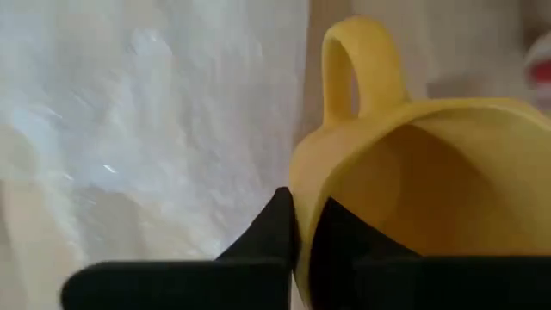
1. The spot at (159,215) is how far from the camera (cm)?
~21.1 centimeters
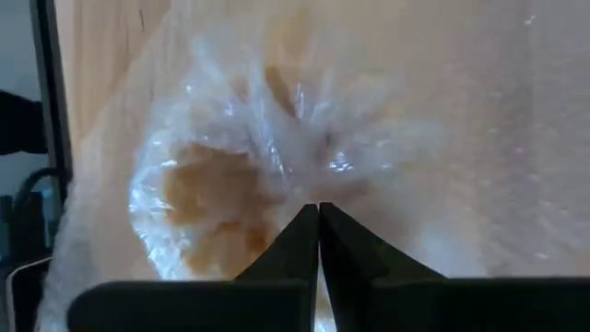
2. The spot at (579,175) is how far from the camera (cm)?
~19.1 centimeters
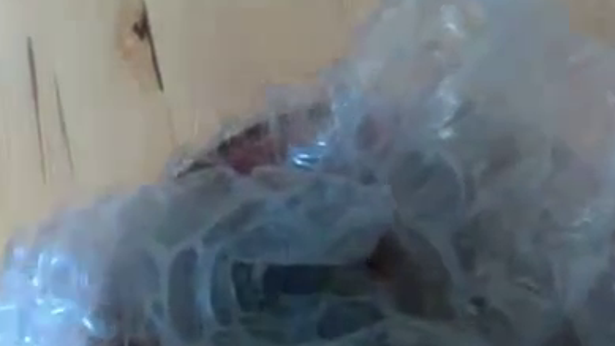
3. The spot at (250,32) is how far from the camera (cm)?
~19.3 centimeters
